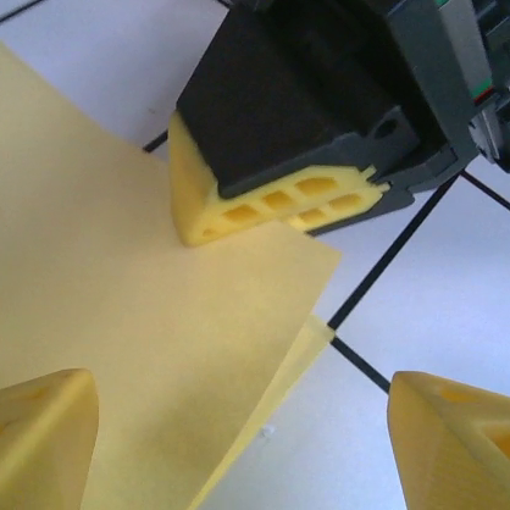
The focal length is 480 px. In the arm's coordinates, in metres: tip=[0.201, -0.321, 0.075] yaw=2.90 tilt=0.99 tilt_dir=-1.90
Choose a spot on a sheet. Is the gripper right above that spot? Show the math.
Sheet: pixel (29, 243)
Spot straight below the gripper: (212, 434)
Error right in the picture ≈ -0.068 m
Error up in the picture ≈ 0.063 m
Picture right, in the arm's axes = (cos(yaw), sin(yaw)) = (cos(2.90), sin(2.90)) = (-0.971, 0.239)
Picture up, in the arm's axes = (-sin(yaw), cos(yaw)) = (-0.239, -0.971)
Move = error right × picture right + error up × picture up = -0.068 × (-0.971, 0.239) + 0.063 × (-0.239, -0.971) = (0.051, -0.077) m
Goal = tip + move = (0.201, -0.321) + (0.051, -0.077) = (0.252, -0.398) m
Distance to move = √(0.051² + (-0.077)²) = 0.092 m
Lined up (within 0.02 m)? 0.092 ≥ 0.02, so no
